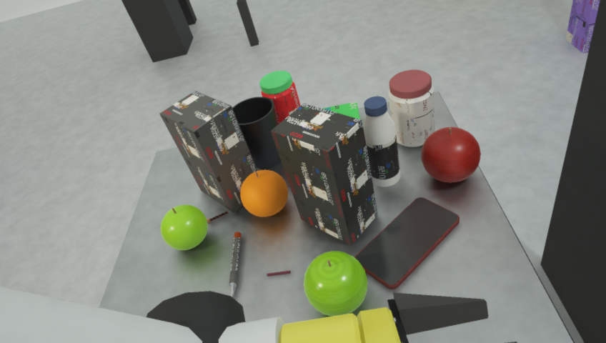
Q1. Quick one: depth of the phone at (x=406, y=241)? Use a full sentence.
A1. From where the picture was taken, the phone at (x=406, y=241) is about 0.549 m away.

Q2. Is the point at (x=192, y=179) less than 0.3 m out from the lens?
A2. Nope

Q3. How much distance separates the camera from the bottle at (x=381, y=142)? Use a full sentence.
A3. The bottle at (x=381, y=142) sits 0.587 m from the camera.

Q4. Tell me the distance between the camera and the box at (x=327, y=170). Use a full sentence.
A4. The box at (x=327, y=170) lies at roughly 0.493 m from the camera.

Q5. The point at (x=210, y=301) — depth? Use a full sentence.
A5. The range from the camera to the point at (x=210, y=301) is 0.339 m.

Q6. camera to the jar at (x=412, y=106) distance pls
Use a full sentence.
A6. The estimated depth of the jar at (x=412, y=106) from the camera is 0.636 m.

Q7. How far from the box at (x=327, y=170) is the phone at (x=406, y=241)? Use a full sentence.
A7. Going straight from the phone at (x=406, y=241) to the box at (x=327, y=170) covers 0.151 m.

Q8. I'm trying to figure out if the point at (x=71, y=197) or the point at (x=573, y=246) is closer to the camera. Which? Use a full sentence.
A8. Between the point at (x=71, y=197) and the point at (x=573, y=246), the one closer to the camera is the point at (x=573, y=246).

